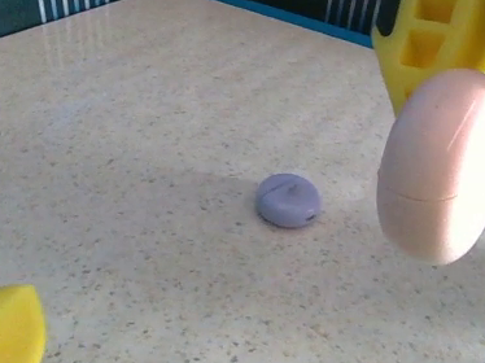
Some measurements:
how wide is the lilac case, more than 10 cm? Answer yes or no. No.
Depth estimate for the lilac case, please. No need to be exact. 38 cm.
